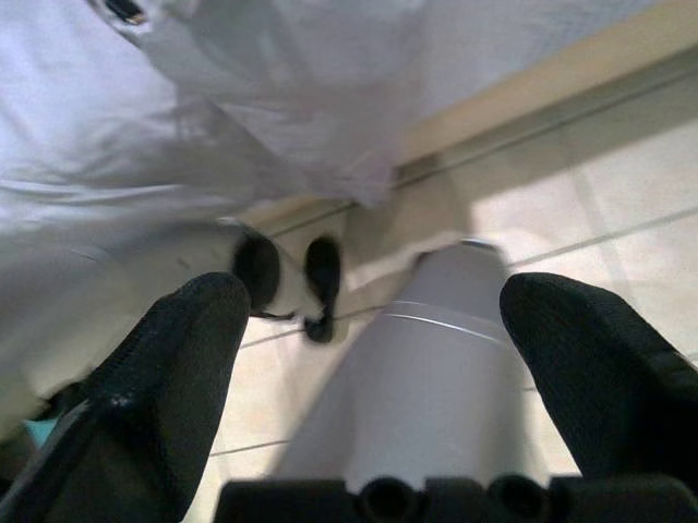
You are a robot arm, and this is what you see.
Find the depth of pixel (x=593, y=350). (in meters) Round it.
About 0.07 meters.
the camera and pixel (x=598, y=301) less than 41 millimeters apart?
No.
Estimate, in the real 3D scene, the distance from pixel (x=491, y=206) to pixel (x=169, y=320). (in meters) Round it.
About 0.66 meters.
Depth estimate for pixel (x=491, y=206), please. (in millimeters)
About 678 millimeters.
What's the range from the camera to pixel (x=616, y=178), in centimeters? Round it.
About 63 centimeters.
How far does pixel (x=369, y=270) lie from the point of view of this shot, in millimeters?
About 741 millimeters.
